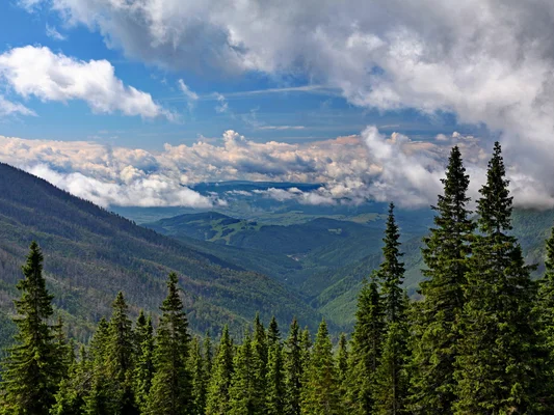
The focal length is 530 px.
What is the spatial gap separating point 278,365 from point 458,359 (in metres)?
42.4

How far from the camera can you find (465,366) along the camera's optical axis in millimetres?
33215

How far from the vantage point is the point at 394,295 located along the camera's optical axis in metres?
45.3

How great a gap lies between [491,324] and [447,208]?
946 centimetres

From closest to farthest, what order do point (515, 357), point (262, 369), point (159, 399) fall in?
point (515, 357) → point (159, 399) → point (262, 369)

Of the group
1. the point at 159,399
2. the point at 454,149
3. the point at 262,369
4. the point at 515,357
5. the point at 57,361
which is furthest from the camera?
the point at 262,369

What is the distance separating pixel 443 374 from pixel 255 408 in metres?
36.9

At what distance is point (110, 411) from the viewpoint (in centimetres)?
5983

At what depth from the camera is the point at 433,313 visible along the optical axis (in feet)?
131

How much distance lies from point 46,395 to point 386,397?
98.4 ft

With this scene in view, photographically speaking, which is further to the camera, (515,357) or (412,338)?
(412,338)

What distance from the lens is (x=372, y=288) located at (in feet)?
154

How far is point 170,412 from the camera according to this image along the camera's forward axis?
194 feet

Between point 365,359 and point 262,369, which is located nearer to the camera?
point 365,359

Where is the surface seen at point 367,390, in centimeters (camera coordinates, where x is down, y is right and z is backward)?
(1629, 804, -4676)

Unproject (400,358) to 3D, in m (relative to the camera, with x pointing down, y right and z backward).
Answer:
(12.41, 10.15, -43.17)

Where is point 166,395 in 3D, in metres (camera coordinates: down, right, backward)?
(21.09, -12.31, -59.11)

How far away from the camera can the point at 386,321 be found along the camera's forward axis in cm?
4755

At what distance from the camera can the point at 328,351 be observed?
59.8m

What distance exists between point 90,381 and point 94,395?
101 inches

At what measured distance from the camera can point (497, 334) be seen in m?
32.5

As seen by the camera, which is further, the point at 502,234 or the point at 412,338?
the point at 412,338

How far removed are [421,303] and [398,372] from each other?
6.71 metres
